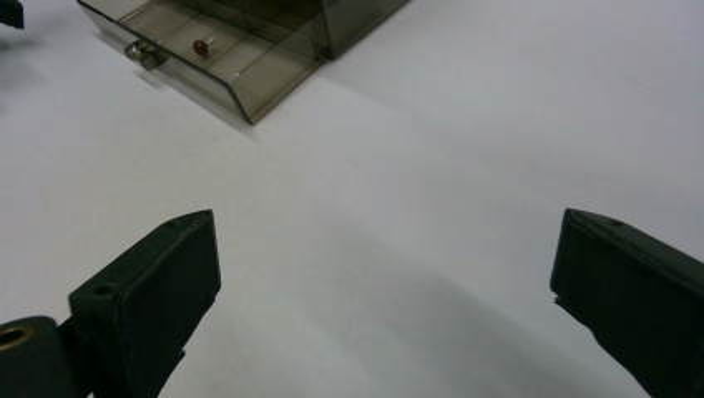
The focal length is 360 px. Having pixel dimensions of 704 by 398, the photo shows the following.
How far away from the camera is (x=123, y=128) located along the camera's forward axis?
0.237 meters

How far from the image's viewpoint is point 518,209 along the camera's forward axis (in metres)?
0.157

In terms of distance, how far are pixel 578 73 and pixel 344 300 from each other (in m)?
0.179

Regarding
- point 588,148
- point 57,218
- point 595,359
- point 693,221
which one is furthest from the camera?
point 57,218

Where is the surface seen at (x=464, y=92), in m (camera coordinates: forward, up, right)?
(0.205, 0.061, 0.064)

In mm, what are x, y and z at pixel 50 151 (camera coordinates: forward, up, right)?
(235, 31, -198)

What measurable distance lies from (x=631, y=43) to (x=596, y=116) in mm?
68

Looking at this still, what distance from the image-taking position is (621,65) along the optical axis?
19.8cm

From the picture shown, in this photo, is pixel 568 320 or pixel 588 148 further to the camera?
pixel 588 148

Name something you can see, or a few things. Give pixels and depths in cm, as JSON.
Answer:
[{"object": "small brown bead", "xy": [200, 47], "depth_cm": 26.8}]

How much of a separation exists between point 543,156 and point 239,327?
0.513 feet

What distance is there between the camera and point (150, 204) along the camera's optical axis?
0.193 m

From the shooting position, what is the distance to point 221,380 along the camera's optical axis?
13.4cm

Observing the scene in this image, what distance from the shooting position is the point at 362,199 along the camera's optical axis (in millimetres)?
173

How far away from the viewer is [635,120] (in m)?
0.175

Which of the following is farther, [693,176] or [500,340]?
[693,176]

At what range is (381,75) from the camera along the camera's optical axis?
0.226 m

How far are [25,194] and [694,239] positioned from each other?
0.336 meters
